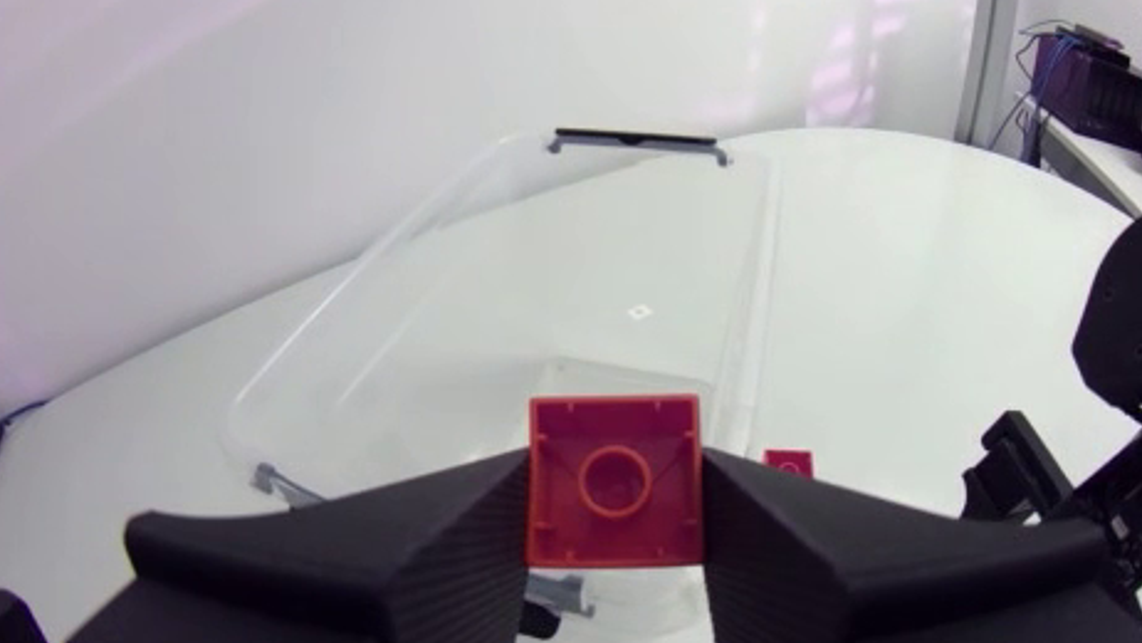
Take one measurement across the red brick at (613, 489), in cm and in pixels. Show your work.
Physical size ≈ 3.2 cm
Endpoints: (613, 396), (613, 567)
Size in pixels = 567 - 396 = 171 px
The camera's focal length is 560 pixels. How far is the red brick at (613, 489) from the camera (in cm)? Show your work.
Depth = focal length * physical size / size in pixels = 560 * 3.2 / 171 = 10.5 cm
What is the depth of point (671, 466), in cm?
10.0
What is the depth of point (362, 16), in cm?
46.9
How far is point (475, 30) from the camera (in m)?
0.544
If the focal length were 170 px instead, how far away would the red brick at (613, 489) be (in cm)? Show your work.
Depth = focal length * physical size / size in pixels = 170 * 3.2 / 171 = 3.2 cm
